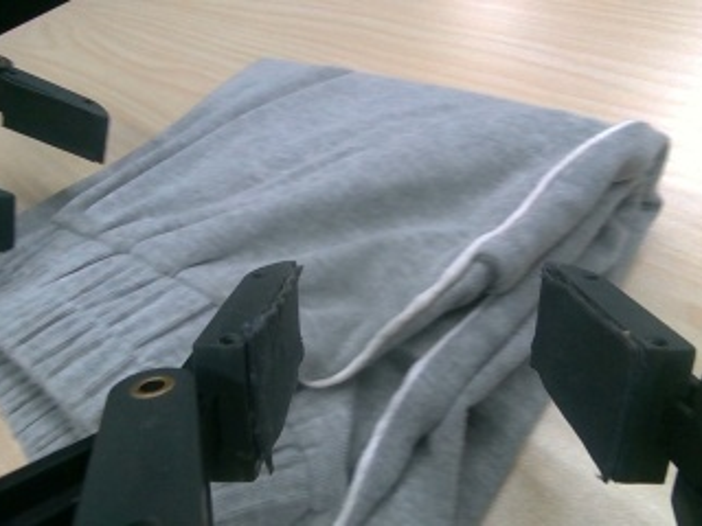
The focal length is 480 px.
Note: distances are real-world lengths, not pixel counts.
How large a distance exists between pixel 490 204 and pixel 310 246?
58 mm

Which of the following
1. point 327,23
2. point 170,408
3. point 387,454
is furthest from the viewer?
point 327,23

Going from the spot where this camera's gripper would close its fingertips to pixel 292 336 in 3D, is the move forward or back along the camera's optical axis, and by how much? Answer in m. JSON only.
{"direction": "back", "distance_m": 0.022}

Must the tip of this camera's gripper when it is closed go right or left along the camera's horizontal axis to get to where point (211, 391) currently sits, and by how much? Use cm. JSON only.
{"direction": "left", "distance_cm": 3.4}

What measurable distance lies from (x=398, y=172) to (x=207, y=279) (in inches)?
2.76

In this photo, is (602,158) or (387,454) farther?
(602,158)

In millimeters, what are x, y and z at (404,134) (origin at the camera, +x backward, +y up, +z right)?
(-166, 45, 19)

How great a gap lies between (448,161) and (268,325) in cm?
9.8

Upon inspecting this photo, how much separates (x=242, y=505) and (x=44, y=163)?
0.252 meters

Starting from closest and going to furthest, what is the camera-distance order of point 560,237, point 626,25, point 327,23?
point 560,237 → point 626,25 → point 327,23

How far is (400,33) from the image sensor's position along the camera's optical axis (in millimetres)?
286

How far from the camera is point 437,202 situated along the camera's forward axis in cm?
15.1

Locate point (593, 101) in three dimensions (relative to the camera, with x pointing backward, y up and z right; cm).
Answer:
(-21.4, 7.5, 11.2)

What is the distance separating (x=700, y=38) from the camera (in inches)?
8.98

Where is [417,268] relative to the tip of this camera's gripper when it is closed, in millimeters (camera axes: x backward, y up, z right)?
(-23, 5, 5)

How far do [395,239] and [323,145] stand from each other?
0.056 metres

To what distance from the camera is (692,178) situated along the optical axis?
175mm

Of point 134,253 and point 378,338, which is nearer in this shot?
point 378,338

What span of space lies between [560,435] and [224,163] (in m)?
0.151

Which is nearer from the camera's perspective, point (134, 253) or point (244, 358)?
point (244, 358)

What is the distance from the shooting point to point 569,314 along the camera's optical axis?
83 millimetres

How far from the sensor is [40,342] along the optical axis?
0.493 ft

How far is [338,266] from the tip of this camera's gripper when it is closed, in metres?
0.031

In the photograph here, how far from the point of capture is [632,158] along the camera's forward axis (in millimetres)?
130

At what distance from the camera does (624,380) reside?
68 mm

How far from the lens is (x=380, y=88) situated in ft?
0.648

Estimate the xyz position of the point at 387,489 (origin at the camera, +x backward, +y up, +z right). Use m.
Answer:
(-0.099, -0.047, 0.008)
